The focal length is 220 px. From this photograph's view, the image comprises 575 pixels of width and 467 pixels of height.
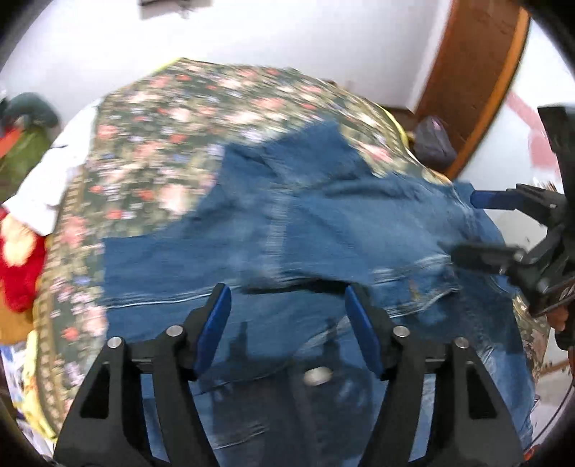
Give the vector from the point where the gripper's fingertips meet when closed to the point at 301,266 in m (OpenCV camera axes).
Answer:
(0.013, 0.001, 0.091)

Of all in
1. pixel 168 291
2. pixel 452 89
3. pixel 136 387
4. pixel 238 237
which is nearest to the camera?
pixel 136 387

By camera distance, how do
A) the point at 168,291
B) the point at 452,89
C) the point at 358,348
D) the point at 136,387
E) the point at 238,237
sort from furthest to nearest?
the point at 452,89 > the point at 238,237 > the point at 168,291 > the point at 358,348 > the point at 136,387

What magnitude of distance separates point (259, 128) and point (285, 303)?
0.266 meters

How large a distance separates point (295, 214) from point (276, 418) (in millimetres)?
228

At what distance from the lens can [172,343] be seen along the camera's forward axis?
0.213 feet

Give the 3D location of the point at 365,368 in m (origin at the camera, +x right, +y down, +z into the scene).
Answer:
(0.070, 0.124, 0.163)

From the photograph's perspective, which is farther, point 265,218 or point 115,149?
point 115,149

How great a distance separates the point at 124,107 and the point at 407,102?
7.984ft

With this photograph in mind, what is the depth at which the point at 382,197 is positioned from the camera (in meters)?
0.281

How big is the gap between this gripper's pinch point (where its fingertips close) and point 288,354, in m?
0.093

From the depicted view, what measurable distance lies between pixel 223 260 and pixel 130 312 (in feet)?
0.424

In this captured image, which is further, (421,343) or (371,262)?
(371,262)

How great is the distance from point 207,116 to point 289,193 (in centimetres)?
30.1

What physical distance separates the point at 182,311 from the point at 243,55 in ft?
4.795

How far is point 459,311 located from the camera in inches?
6.97

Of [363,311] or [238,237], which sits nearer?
[363,311]

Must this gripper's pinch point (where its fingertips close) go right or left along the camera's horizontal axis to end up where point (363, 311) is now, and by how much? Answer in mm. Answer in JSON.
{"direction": "right", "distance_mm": 34}

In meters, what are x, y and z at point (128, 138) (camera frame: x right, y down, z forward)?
(-0.349, -0.202, 0.356)

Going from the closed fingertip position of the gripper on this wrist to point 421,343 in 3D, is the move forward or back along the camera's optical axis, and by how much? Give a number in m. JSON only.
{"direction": "back", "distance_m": 0.066}

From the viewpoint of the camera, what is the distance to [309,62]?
4.006ft

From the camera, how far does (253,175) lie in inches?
10.84

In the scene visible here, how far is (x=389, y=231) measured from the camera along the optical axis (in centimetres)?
25.3

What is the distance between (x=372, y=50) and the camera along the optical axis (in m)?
1.221

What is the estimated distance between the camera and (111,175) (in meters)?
0.316

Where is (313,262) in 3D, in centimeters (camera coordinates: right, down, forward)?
(2.6, 3.2, 22.8)

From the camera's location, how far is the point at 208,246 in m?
0.251
